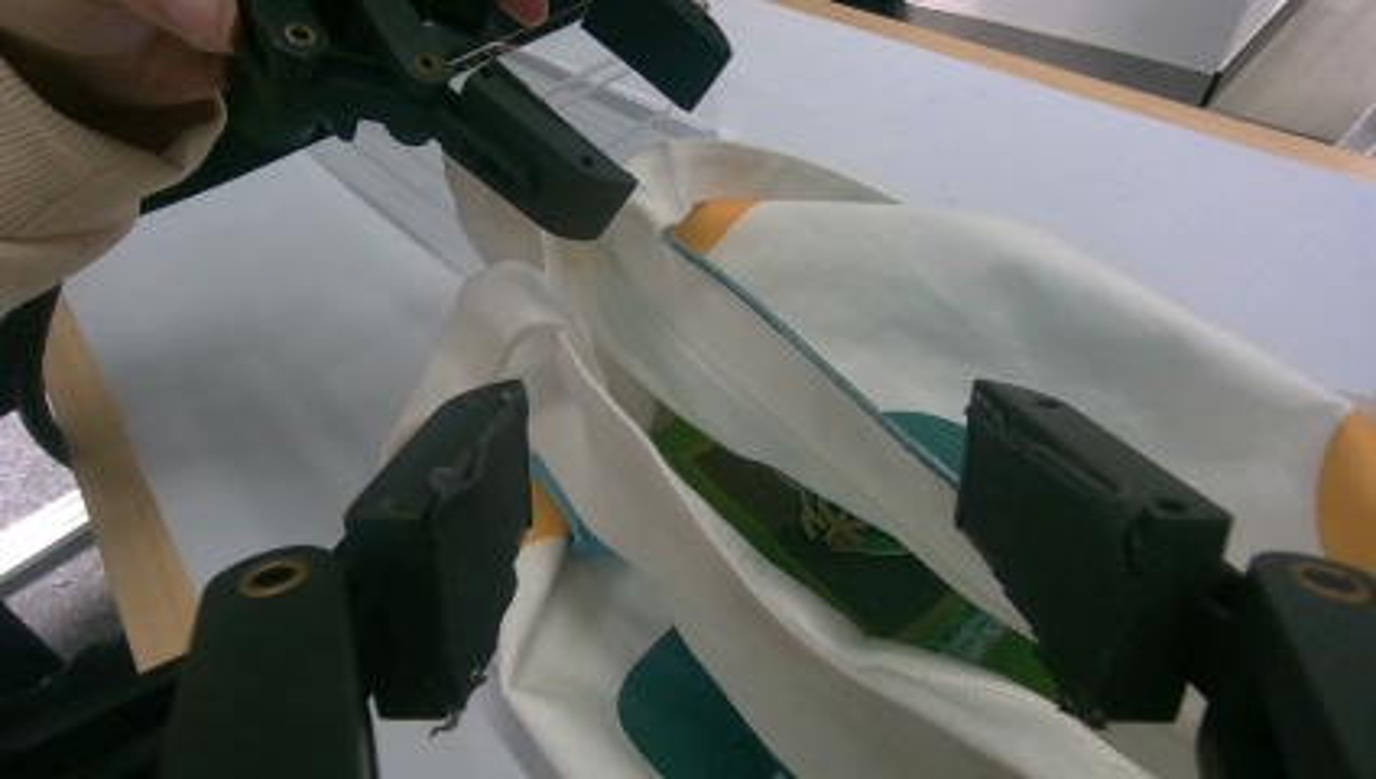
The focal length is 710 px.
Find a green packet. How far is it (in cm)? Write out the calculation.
Location: (851, 563)
Edges: (666, 425), (993, 670)
Size in pixels = √((993 - 666)² + (670 - 425)²) = 409 px
Physical size ≈ 12.8 cm
Distance = focal length × physical size / size in pixels = 710 × 12.8 / 409 = 22.2 cm
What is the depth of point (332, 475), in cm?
29.4
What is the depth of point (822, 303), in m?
0.25
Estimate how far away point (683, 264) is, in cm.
18.6
